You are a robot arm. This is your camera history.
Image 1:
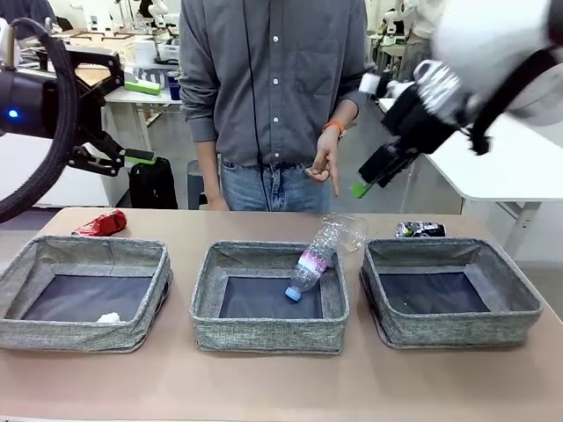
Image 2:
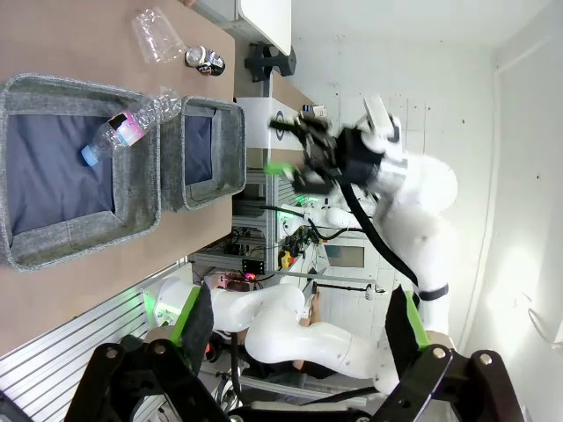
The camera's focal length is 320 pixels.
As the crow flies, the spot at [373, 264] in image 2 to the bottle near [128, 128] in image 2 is 3.0m.
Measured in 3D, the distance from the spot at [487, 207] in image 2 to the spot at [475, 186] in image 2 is 0.3m.
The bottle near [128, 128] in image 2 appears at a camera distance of 0.4m.
